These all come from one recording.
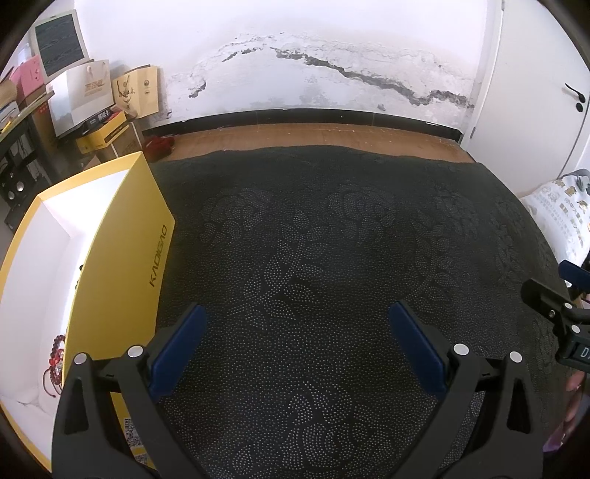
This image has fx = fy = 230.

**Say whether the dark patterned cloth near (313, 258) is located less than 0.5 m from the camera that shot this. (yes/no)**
yes

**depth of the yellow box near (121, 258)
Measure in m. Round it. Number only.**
0.14

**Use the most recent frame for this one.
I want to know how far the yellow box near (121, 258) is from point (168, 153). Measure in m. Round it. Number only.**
1.36

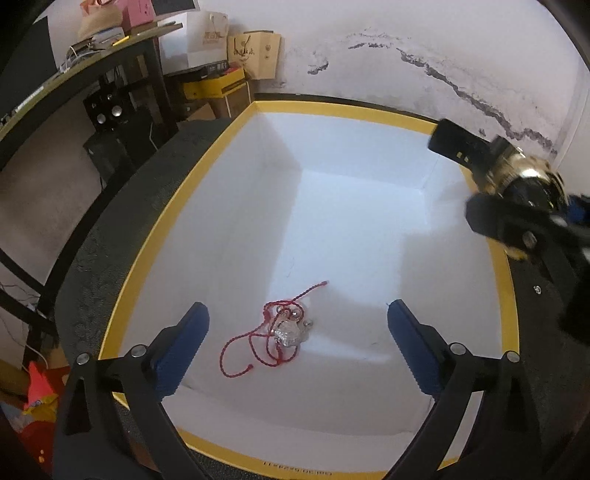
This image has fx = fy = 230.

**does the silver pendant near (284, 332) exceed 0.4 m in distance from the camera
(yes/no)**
no

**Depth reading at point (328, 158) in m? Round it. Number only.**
0.28

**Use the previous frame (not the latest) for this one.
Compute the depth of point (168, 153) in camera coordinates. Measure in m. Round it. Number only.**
1.19

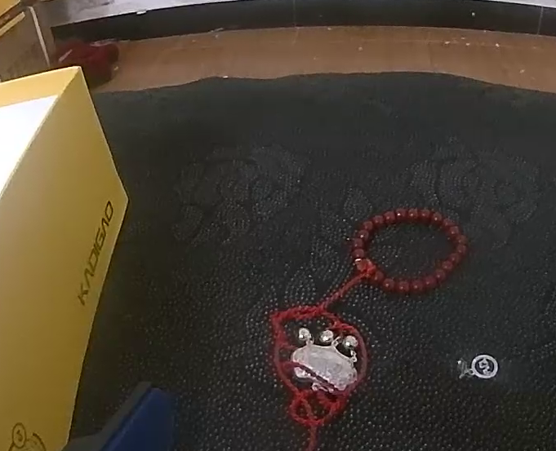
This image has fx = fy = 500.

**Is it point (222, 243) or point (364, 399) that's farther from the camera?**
point (222, 243)

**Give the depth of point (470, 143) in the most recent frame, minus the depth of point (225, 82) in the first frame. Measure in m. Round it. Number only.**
-0.77

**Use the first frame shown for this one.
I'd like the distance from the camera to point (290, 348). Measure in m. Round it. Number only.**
0.18

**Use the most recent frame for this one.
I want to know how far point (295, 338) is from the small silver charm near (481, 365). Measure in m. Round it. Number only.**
0.10

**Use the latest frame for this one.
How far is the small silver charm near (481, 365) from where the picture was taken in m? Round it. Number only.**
0.23

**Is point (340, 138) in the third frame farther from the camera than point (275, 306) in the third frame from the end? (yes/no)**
yes

